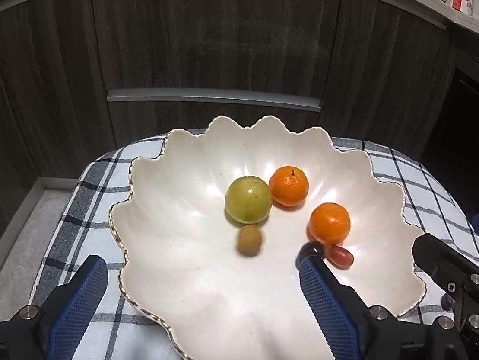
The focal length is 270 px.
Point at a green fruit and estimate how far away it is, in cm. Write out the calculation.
Location: (248, 194)
Edges: (248, 176), (248, 223)
Span in the image = 223 - 176 = 47 px
Actual span ≈ 4.6 cm
Depth = focal length · actual span / span in the image = 270 · 4.6 / 47 = 26.4 cm
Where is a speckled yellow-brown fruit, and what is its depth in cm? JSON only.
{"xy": [248, 245], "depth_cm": 24.1}
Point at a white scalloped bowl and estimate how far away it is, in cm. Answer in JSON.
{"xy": [231, 312], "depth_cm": 20.3}
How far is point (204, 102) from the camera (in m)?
0.674
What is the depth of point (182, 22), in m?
0.533
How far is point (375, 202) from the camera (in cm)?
24.8
